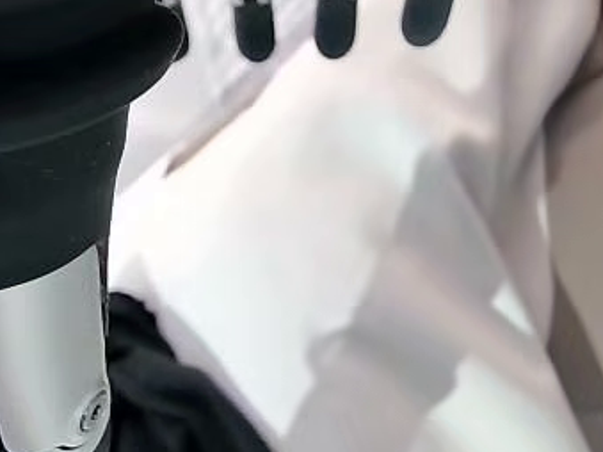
Prompt: Quick one: depth of the spot at pixel (395, 301), in centimetres?
Response: 38

Prompt: Is the spot at pixel (127, 253) further away from the camera than the spot at pixel (484, 426)?
Response: yes

Prompt: Tell me the distance from the camera to the spot at pixel (221, 387). Answer in centimetres.
Response: 41

Prompt: From this vantage point, how far off is the spot at pixel (426, 296), in centimetres?
Response: 38

Prompt: how far is the spot at pixel (484, 426) from the spot at pixel (290, 100) in real life
Answer in centimetres.
Response: 26

Prompt: the depth at the spot at pixel (290, 100), in centimetres?
Response: 43

Prompt: For the log: distance between the spot at pixel (426, 296) and the spot at pixel (527, 8), in centimetres?
Response: 23

Prompt: Could you work out the distance between the spot at pixel (395, 301) and the spot at pixel (221, 387), in centimetres?
Response: 14

